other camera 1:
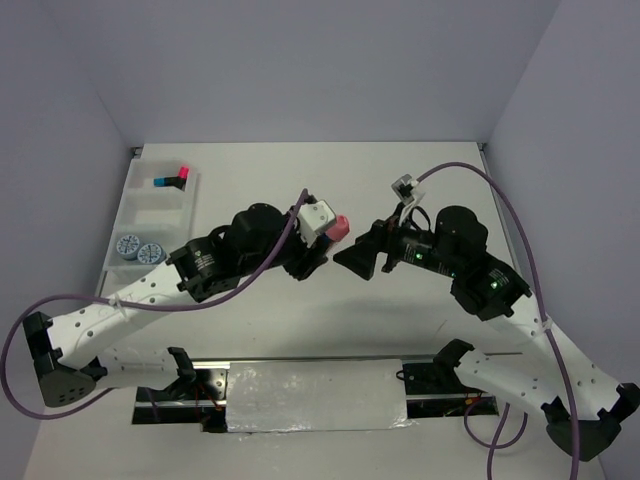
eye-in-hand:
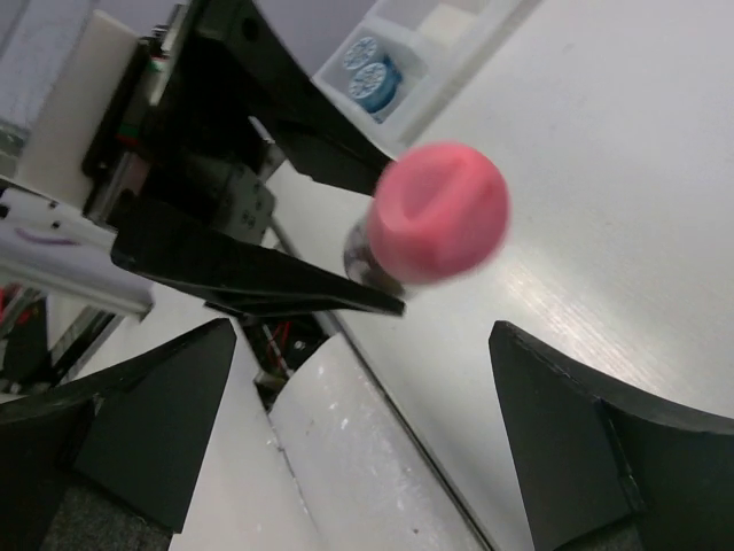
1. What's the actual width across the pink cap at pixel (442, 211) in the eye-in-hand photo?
About 0.046 meters.
